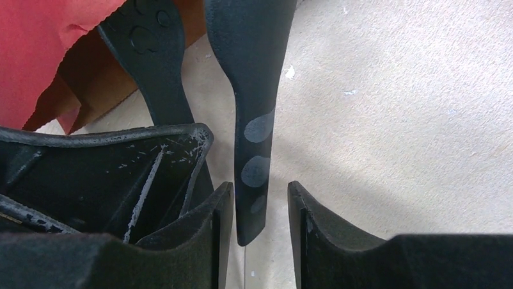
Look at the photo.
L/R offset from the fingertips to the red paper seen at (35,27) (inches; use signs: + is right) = -3.9
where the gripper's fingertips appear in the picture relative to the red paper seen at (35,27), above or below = below
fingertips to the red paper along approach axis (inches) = 1.5
